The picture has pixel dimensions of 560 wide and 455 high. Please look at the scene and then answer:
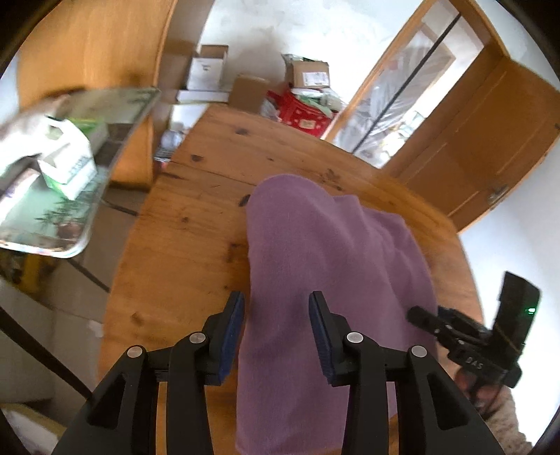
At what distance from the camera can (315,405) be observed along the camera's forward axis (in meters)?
0.111

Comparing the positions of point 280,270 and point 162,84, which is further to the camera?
point 162,84

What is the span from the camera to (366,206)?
1.063ft

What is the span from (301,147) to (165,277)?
0.953 ft

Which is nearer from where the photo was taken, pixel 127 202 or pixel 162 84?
pixel 162 84

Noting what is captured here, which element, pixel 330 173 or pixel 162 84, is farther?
pixel 162 84

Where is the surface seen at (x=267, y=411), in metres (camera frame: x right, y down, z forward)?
(-0.007, 0.100, 0.099)

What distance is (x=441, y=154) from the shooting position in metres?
1.204

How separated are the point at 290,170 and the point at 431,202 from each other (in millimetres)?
1481

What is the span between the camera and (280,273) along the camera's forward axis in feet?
0.432

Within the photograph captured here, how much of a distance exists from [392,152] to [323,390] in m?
2.217

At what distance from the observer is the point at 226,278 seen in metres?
0.176

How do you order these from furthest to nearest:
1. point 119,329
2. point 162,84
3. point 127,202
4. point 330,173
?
point 127,202 > point 162,84 > point 330,173 > point 119,329

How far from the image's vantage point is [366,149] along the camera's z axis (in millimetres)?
1761

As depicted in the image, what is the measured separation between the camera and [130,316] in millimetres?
127

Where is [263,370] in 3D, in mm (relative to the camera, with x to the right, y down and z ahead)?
(-9, 76, 112)

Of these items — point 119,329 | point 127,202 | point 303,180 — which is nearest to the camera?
point 119,329

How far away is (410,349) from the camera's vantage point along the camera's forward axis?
2.59 inches

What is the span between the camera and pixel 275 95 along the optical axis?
40.32 inches

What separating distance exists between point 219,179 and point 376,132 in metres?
1.869

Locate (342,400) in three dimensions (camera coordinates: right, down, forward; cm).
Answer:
(4.5, 11.1, 11.6)

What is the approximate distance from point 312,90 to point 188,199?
1.020 m

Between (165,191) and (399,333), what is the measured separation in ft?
0.888
